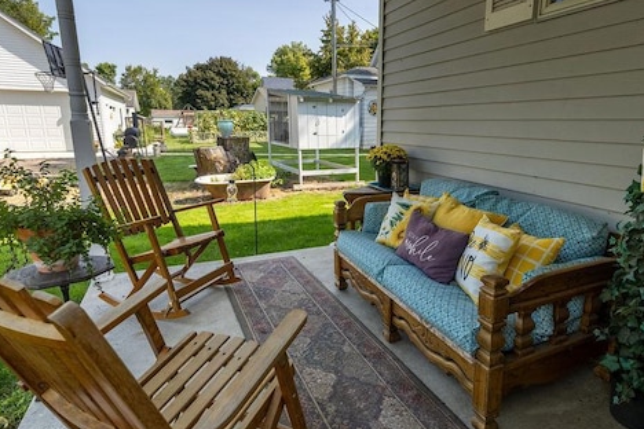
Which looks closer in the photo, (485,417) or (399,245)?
(485,417)

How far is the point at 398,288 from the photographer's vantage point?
2124mm

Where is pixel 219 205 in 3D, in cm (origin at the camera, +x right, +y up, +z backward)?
(-156, 14, -620)

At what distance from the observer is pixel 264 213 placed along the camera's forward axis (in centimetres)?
561

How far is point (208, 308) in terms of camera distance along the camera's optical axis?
9.67 ft

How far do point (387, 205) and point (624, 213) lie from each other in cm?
160

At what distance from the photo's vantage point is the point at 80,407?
1071 mm

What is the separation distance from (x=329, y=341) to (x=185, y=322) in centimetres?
105

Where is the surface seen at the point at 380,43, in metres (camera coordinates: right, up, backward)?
(0.67, 1.92, -4.21)

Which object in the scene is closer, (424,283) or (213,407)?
(213,407)

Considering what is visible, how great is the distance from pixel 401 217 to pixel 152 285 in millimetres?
1677

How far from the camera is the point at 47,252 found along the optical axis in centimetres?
215

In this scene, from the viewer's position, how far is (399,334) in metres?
2.40

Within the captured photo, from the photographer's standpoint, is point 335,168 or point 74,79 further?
point 335,168

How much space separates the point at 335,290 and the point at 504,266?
1522 millimetres

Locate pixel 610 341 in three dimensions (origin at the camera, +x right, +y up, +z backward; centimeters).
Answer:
(148, -66, -181)

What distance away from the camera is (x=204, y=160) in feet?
24.2

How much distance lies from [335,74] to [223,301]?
1323 cm

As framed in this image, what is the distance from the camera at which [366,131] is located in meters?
14.8

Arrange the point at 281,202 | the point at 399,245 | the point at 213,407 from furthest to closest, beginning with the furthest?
the point at 281,202 → the point at 399,245 → the point at 213,407

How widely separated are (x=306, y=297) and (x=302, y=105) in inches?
194

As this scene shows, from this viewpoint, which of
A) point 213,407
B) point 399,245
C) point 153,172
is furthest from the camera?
point 153,172

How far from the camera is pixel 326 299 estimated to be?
299cm
